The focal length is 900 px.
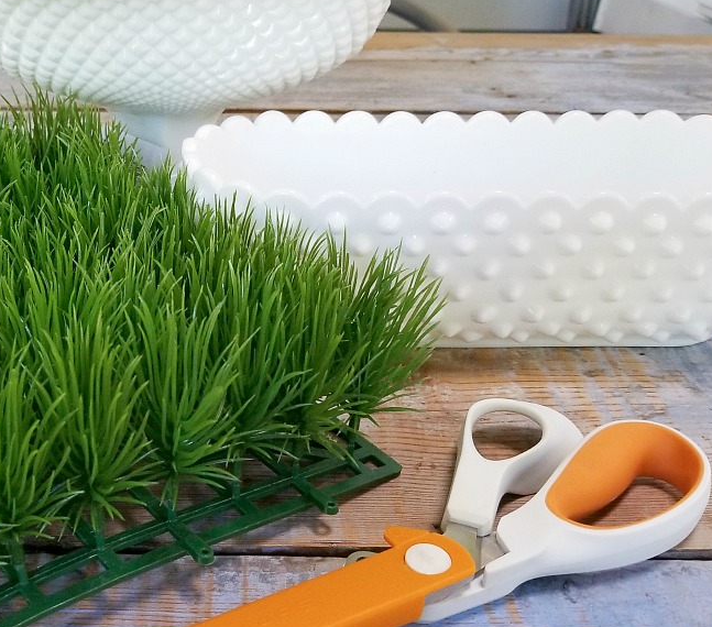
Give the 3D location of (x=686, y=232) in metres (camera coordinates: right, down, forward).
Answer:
(0.14, -0.03, 0.40)

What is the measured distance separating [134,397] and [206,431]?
0.09 ft

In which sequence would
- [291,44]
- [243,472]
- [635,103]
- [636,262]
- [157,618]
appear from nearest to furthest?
[157,618], [243,472], [636,262], [291,44], [635,103]

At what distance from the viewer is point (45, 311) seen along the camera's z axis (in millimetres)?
285

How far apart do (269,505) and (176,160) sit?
0.27 meters

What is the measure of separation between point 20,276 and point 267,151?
0.61 ft

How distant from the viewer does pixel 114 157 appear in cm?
41

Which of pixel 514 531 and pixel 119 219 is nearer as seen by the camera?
pixel 514 531

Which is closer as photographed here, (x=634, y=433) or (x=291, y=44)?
(x=634, y=433)

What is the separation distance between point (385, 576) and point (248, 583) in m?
0.05

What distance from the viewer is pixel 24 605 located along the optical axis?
0.27 metres

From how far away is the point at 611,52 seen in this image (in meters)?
0.93

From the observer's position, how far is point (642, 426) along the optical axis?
1.13 ft

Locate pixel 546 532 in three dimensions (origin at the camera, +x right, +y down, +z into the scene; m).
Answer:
(0.06, 0.07, 0.30)

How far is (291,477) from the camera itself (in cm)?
33

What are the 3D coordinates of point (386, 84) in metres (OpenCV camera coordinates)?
(0.03, -0.21, 0.82)

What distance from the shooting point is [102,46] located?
0.45 metres

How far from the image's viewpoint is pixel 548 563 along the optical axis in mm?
299

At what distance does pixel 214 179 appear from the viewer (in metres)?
0.38

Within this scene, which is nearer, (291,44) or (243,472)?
(243,472)

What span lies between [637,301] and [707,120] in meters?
0.14

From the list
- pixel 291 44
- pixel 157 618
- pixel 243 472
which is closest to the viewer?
pixel 157 618

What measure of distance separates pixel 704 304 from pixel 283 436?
218mm
